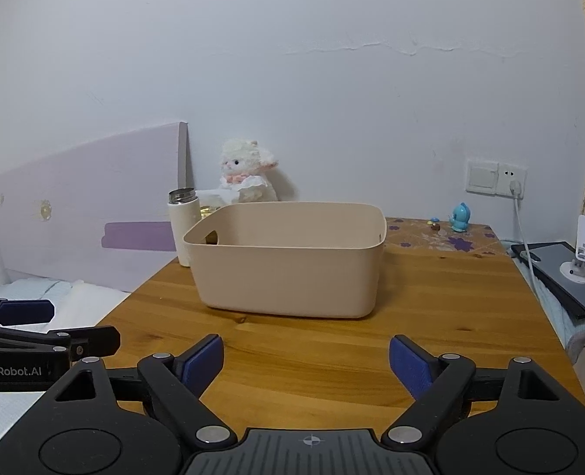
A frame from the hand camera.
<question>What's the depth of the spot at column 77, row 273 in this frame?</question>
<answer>Close to 44.2 in.</answer>
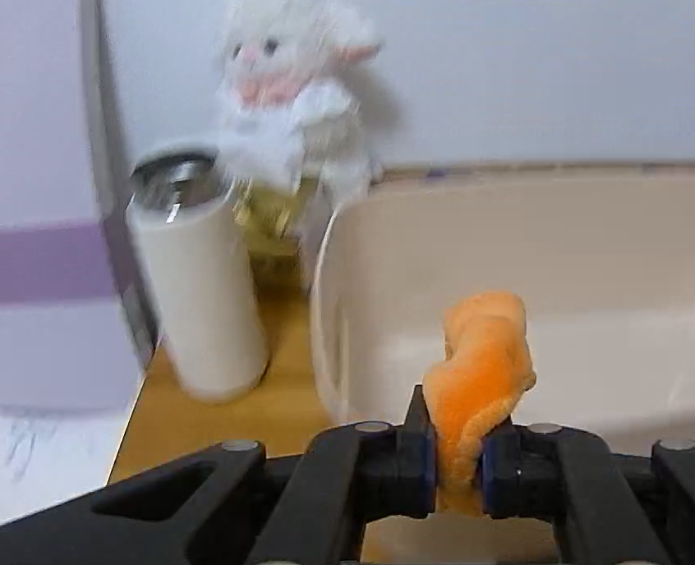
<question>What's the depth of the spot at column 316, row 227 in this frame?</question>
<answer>Close to 19.5 in.</answer>
